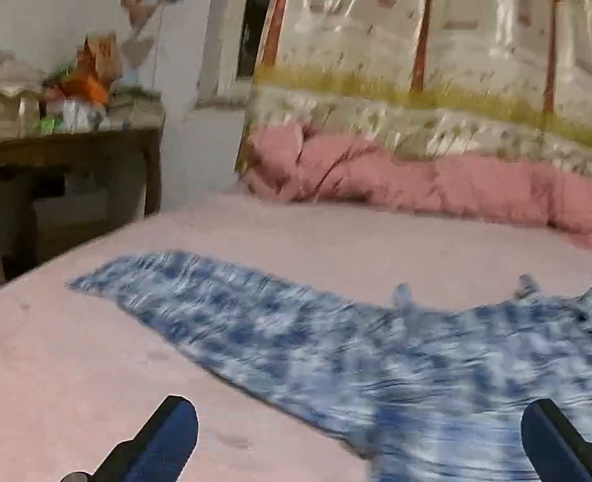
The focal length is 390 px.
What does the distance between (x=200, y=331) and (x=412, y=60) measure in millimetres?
1333

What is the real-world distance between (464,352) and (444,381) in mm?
74

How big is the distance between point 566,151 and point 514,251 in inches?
30.52

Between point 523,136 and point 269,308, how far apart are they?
1215 mm

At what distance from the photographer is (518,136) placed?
46.17 inches

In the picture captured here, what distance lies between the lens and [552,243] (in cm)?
87.2

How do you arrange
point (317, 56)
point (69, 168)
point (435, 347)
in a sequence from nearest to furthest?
point (435, 347), point (69, 168), point (317, 56)

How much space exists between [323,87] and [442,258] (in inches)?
33.84

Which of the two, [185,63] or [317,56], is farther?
[185,63]

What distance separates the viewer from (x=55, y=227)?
127.7 centimetres

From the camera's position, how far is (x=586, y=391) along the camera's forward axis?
269 millimetres

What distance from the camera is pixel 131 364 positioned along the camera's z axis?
31.1 centimetres

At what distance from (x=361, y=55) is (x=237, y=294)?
1.146 metres

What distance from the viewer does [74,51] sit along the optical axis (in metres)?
1.428

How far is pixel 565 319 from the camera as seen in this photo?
1.381ft

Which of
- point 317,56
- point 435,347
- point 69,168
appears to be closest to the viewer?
point 435,347

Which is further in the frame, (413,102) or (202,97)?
(202,97)

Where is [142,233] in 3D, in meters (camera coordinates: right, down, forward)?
(-0.311, -0.022, 0.733)

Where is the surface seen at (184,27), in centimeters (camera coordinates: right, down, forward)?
(-50.4, -91.8, 142.5)

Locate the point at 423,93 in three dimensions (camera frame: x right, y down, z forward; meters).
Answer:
(0.448, -0.557, 1.293)

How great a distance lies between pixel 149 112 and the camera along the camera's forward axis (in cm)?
140.7

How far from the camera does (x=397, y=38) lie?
127.8 cm

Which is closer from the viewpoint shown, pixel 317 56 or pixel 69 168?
pixel 69 168
